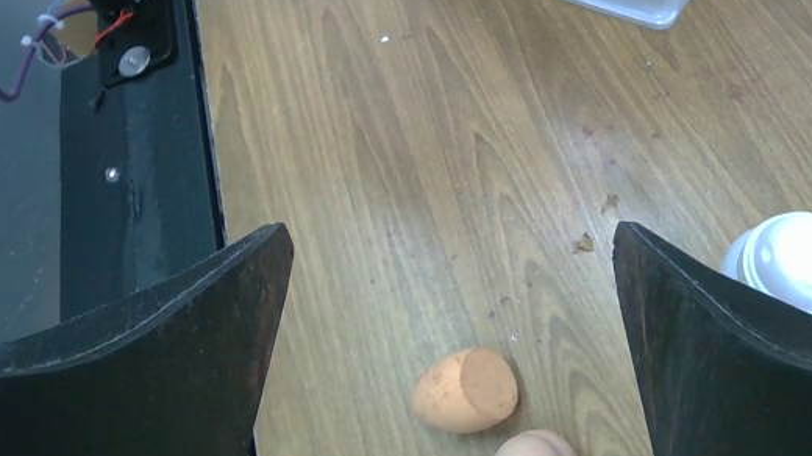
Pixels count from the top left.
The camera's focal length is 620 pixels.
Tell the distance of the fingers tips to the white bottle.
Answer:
101 mm
